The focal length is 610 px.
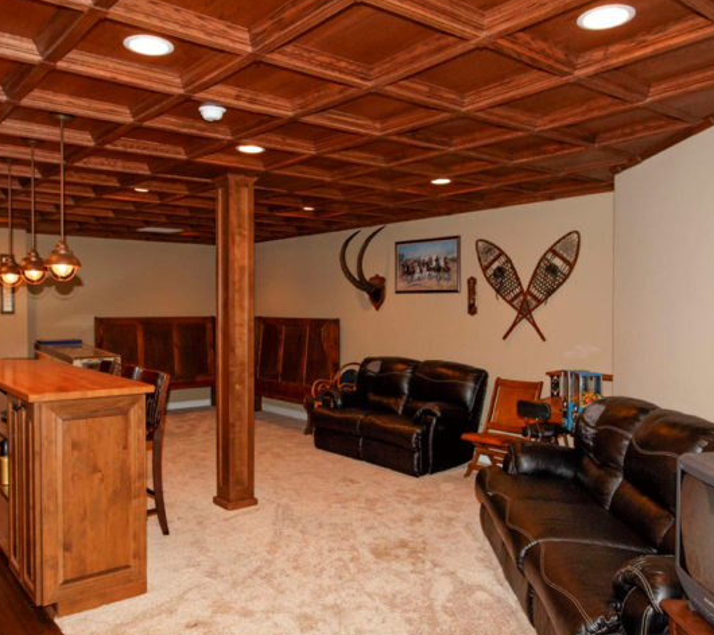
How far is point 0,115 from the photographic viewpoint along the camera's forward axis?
3.17m

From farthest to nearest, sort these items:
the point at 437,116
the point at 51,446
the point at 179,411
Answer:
the point at 179,411
the point at 437,116
the point at 51,446

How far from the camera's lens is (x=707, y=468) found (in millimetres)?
1931

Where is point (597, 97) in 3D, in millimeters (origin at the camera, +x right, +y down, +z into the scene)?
(1267, -1165, 3323)

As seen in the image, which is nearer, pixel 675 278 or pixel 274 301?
pixel 675 278

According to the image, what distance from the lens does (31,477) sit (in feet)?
9.39

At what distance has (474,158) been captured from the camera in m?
4.44

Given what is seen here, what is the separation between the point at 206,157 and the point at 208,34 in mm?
1848

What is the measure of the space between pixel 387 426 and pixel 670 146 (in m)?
3.30

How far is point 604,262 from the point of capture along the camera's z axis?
560 cm

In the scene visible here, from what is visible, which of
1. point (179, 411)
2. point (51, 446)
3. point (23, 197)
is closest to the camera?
point (51, 446)

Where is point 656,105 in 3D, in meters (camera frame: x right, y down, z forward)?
(1.55, -1.10, 3.28)

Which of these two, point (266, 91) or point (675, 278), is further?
point (675, 278)

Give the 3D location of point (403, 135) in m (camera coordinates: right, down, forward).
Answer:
(0.28, -1.13, 3.82)

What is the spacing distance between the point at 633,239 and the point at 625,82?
1.79 metres

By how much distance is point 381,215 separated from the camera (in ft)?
23.0

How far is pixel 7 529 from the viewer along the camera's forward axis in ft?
10.8

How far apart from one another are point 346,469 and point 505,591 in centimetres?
261

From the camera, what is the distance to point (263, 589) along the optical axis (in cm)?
331

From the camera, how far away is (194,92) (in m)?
2.91

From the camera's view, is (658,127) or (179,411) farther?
(179,411)

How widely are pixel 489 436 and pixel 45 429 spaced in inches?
155

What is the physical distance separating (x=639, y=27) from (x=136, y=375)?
11.3 feet
